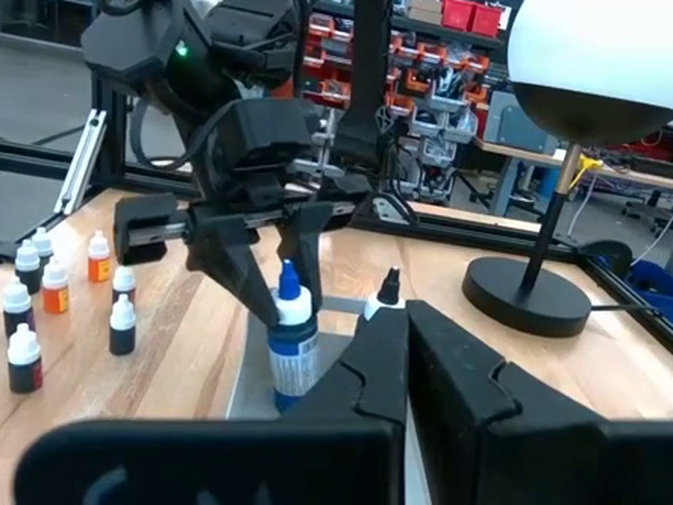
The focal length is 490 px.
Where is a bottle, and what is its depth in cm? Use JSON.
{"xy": [291, 337], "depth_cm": 32.5}
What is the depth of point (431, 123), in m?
2.225
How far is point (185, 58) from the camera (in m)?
0.320
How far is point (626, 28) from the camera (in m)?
0.438
